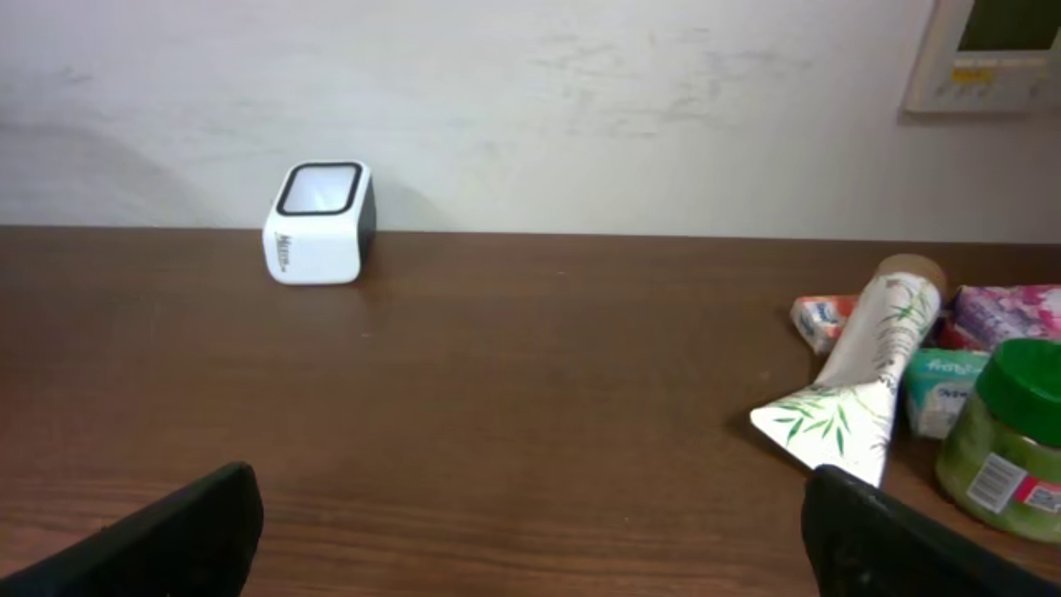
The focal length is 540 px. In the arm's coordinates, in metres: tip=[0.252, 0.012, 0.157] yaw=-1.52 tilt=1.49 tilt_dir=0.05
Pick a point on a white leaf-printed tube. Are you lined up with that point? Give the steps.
White leaf-printed tube: at (854, 377)
Going straight down, the gripper lands: below the picture
Error right in the picture ≈ 0.211 m
Error up in the picture ≈ 0.214 m
Picture right, in the arm's axes = (cos(yaw), sin(yaw)) = (cos(-1.52), sin(-1.52)) = (0.051, -0.999)
Picture up, in the arm's axes = (-sin(yaw), cos(yaw)) = (0.999, 0.051)
Move = error right * picture right + error up * picture up = 0.211 * (0.051, -0.999) + 0.214 * (0.999, 0.051) = (0.225, -0.200) m
Goal = tip + move = (0.252, 0.012) + (0.225, -0.200) = (0.477, -0.188) m
Length of the move = sqrt(0.225^2 + (-0.200)^2) = 0.301 m
Lined up (within 0.02 m)? 0.301 >= 0.02, so no
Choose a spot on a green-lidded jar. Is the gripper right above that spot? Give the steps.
Green-lidded jar: at (1008, 440)
Going straight down, the gripper lands: below the picture
Error right in the picture ≈ 0.234 m
Error up in the picture ≈ 0.128 m
Picture right, in the arm's axes = (cos(yaw), sin(yaw)) = (cos(-1.52), sin(-1.52)) = (0.051, -0.999)
Picture up, in the arm's axes = (-sin(yaw), cos(yaw)) = (0.999, 0.051)
Move = error right * picture right + error up * picture up = 0.234 * (0.051, -0.999) + 0.128 * (0.999, 0.051) = (0.140, -0.227) m
Goal = tip + move = (0.252, 0.012) + (0.140, -0.227) = (0.392, -0.215) m
Length of the move = sqrt(0.140^2 + (-0.227)^2) = 0.267 m
Lined up (within 0.02 m)? 0.267 >= 0.02, so no
